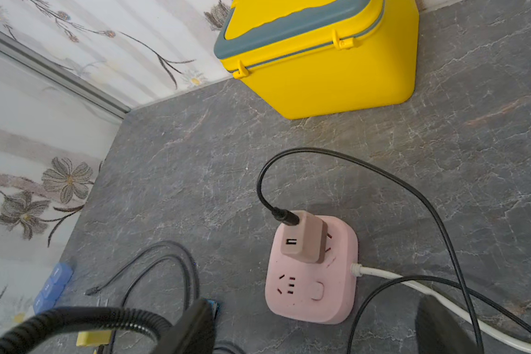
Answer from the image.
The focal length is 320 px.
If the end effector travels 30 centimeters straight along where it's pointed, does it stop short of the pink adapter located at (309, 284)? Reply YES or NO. NO
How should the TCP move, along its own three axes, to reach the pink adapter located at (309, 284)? left by 0.1 centimeters, down by 17.8 centimeters and forward by 16.3 centimeters
